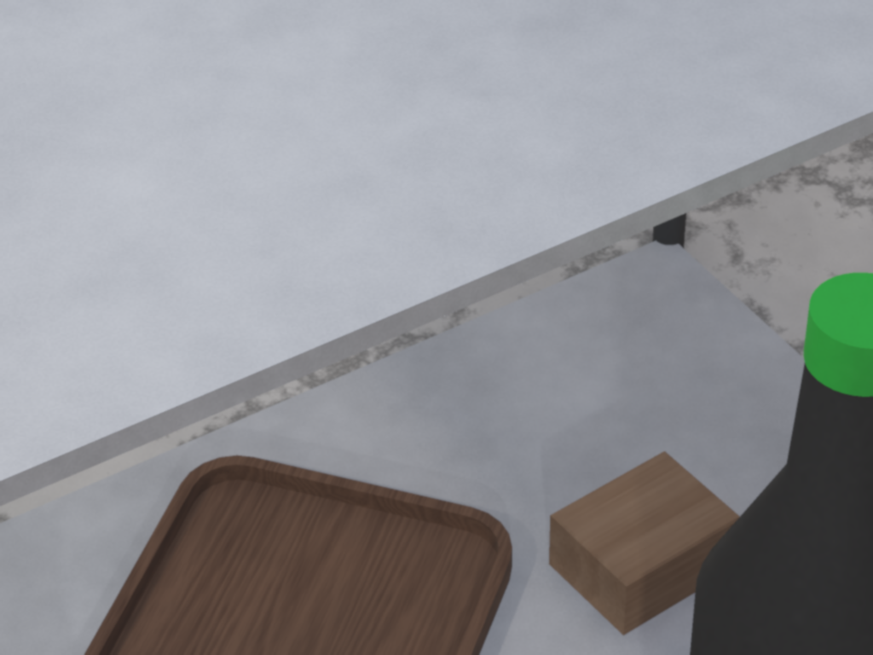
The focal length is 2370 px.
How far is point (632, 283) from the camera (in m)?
1.074
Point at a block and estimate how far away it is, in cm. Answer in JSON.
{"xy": [638, 541], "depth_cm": 91.6}
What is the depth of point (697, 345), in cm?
104.2
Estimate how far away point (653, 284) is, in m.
1.073
